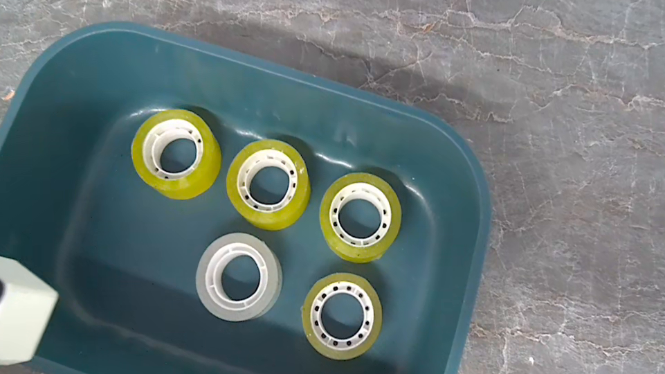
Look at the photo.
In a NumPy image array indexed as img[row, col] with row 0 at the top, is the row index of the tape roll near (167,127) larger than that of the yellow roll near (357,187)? no
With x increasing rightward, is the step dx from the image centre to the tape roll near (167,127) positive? no
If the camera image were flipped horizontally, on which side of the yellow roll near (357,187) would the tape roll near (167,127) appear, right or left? right
